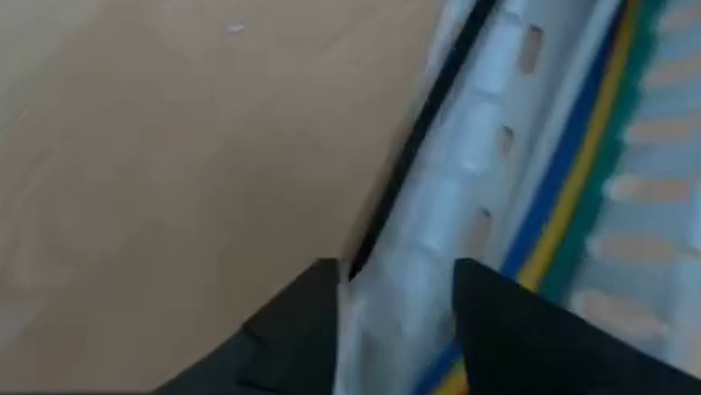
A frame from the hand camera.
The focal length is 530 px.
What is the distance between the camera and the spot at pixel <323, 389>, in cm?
about 8.8 cm
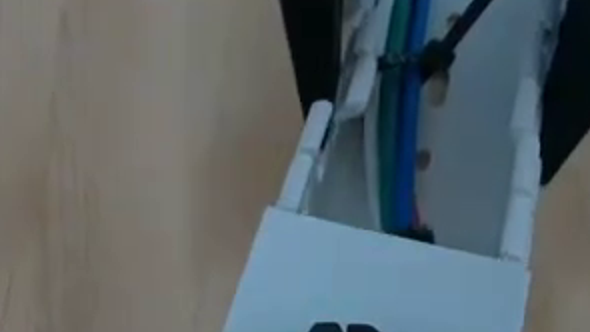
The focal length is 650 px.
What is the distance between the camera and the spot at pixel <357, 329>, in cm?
about 10.0 cm
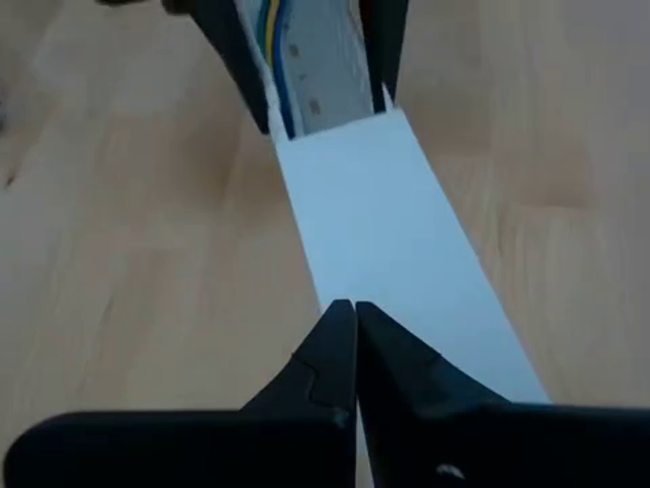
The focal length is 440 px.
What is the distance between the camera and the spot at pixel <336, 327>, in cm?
about 8.8 cm
